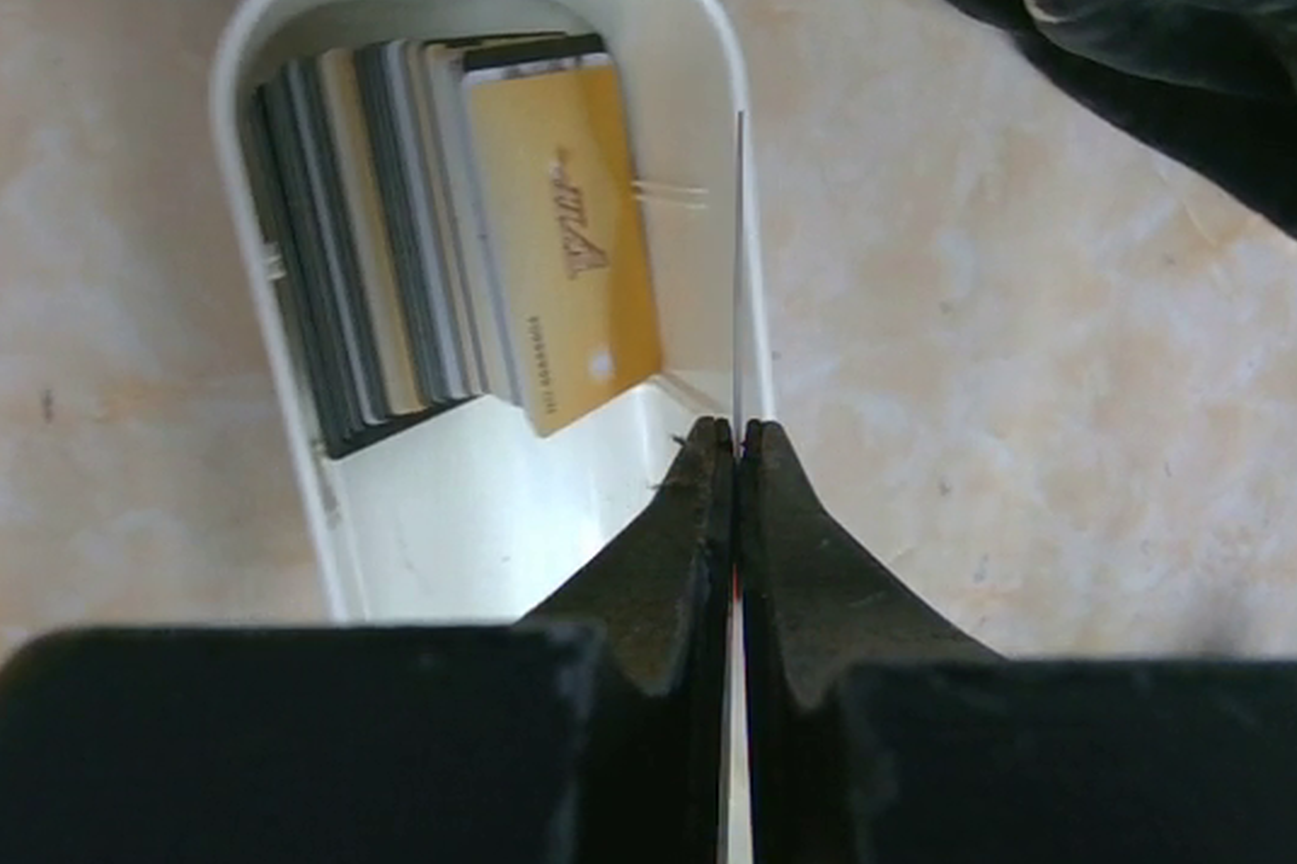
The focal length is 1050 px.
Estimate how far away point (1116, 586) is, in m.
0.404
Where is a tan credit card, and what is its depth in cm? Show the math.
Position in the image: (540, 88)
Edge pixels: (533, 43), (594, 408)
Size in the image = sqrt((594 - 533)**2 + (408 - 43)**2) = 370 px
Real size ~ 9.2 cm
Depth = focal length * real size / size in the image = 1050 * 9.2 / 370 = 26.1 cm
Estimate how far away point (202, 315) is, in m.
0.256
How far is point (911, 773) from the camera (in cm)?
3.3
